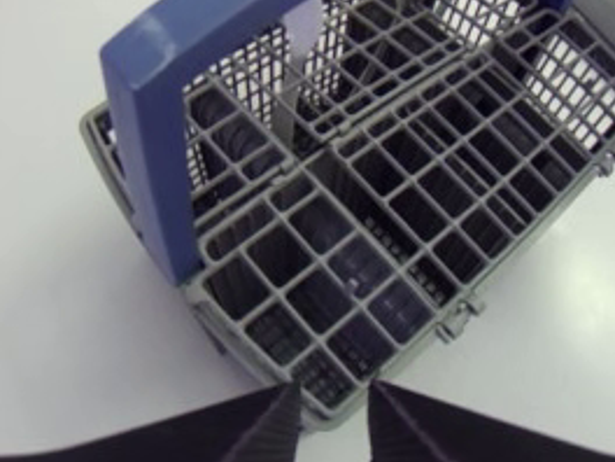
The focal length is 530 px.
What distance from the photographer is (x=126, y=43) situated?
96 mm

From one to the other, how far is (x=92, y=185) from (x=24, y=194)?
4.9 cm

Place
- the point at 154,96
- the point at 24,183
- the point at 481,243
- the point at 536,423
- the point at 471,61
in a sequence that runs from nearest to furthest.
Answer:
1. the point at 154,96
2. the point at 481,243
3. the point at 471,61
4. the point at 536,423
5. the point at 24,183

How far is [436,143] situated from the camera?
19.5 centimetres

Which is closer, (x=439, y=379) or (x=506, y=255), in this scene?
(x=506, y=255)

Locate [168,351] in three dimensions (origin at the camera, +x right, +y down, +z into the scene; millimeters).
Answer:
(-75, 64, 274)

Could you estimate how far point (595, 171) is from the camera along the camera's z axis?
19.2 centimetres

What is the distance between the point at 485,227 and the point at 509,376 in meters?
0.131

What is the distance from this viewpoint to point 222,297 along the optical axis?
6.43 inches

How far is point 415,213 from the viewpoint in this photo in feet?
0.604

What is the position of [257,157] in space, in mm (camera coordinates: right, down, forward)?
(-18, -26, 183)

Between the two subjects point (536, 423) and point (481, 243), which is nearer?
point (481, 243)

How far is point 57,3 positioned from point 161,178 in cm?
36.8

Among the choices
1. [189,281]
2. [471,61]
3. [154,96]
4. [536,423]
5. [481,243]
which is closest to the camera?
[154,96]

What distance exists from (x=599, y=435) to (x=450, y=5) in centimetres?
25.1

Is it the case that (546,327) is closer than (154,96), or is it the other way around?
(154,96)

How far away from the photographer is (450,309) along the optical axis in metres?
0.161

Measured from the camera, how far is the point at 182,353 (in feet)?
0.897

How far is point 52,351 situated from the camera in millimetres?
270

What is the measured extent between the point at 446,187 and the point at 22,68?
337 millimetres

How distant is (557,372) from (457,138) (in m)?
0.167

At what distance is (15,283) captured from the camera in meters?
0.285

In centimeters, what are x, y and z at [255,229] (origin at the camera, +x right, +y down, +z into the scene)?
(-1.7, 0.0, 17.2)
